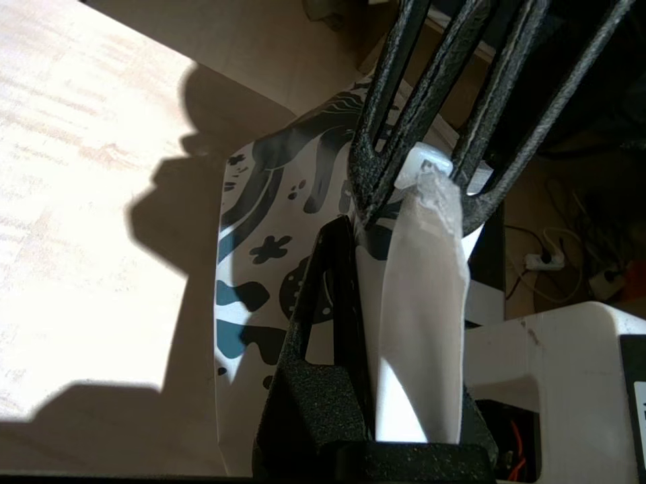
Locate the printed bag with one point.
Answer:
[260, 269]

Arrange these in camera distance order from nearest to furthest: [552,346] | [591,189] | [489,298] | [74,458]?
[74,458]
[552,346]
[489,298]
[591,189]

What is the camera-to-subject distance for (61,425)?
0.571ft

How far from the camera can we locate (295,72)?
132.0 cm

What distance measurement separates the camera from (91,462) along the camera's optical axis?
0.17 m

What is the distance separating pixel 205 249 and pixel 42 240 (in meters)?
0.07

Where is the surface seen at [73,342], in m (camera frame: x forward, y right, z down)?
(0.186, -0.110, 0.044)

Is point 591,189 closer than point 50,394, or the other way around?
point 50,394

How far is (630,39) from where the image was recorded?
1.104 ft

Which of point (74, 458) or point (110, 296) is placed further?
point (110, 296)

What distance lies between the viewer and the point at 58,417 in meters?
0.17

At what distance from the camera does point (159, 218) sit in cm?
22.4

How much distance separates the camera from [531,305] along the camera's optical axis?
143.4cm

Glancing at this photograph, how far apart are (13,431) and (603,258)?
76.19 inches

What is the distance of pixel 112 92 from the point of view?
235 mm

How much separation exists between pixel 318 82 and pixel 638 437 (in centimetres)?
130.5

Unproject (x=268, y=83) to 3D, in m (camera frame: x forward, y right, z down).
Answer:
(1.259, -0.157, -0.461)

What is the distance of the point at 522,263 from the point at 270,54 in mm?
1065
